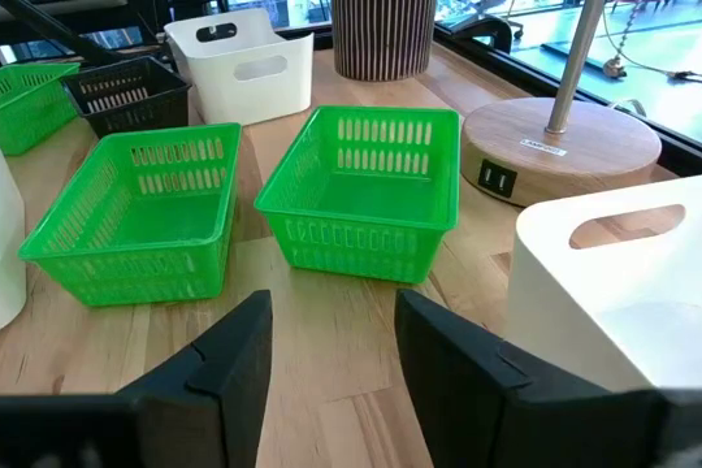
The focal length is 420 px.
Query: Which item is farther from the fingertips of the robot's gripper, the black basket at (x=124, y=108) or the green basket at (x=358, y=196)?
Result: the black basket
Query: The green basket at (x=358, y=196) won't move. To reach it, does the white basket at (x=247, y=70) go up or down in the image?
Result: down
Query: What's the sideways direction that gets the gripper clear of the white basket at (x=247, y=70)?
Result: right
